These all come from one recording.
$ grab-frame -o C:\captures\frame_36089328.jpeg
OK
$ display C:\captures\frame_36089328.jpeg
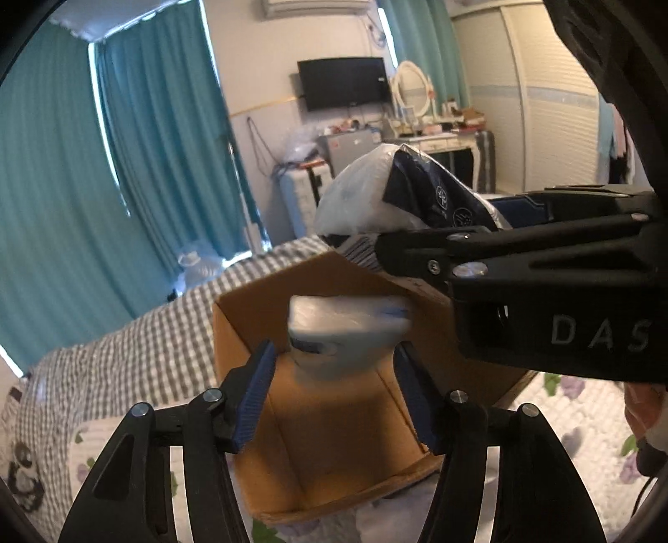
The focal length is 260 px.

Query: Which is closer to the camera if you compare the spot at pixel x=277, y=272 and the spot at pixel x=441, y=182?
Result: spot at pixel x=441, y=182
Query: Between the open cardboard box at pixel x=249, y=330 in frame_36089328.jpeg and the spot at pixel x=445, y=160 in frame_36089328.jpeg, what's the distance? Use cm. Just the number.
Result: 244.9
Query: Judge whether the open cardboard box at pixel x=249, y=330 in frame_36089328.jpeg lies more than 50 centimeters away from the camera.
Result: No.
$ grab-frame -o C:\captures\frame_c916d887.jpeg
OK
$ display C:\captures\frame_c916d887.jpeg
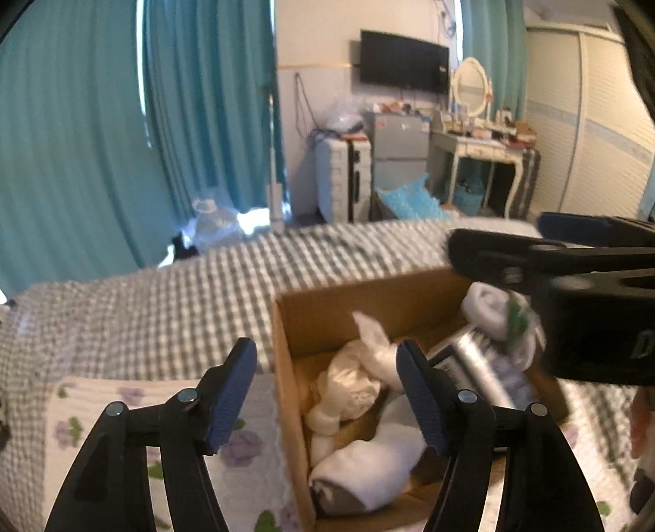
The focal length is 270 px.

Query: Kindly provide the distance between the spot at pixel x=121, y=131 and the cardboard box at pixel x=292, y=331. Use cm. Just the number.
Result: 160.0
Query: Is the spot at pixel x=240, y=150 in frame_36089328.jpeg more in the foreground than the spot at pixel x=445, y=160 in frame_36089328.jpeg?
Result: Yes.
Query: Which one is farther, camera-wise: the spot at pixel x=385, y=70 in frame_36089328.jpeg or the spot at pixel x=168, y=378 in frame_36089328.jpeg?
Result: spot at pixel x=385, y=70 in frame_36089328.jpeg
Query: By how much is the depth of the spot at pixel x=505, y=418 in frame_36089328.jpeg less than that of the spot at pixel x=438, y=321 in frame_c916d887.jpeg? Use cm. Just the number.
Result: 23.3
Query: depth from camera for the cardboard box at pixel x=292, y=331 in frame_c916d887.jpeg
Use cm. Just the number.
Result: 24.0
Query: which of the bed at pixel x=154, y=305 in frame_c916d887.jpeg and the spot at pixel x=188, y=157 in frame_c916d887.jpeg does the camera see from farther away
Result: spot at pixel x=188, y=157 in frame_c916d887.jpeg
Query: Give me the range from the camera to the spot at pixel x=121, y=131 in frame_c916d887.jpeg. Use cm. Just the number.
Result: 101.5
